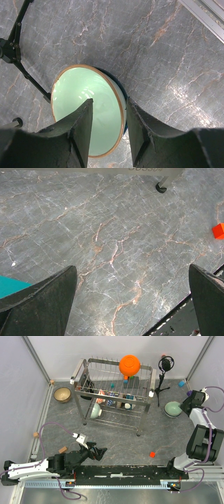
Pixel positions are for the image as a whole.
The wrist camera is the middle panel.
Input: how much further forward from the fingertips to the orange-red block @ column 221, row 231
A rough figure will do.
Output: Close to 0.19 m.
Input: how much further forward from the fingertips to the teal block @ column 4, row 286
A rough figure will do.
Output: Close to 0.01 m.
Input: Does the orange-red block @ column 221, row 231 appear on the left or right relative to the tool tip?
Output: Right, I think.
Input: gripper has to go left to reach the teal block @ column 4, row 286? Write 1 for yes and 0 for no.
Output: 1
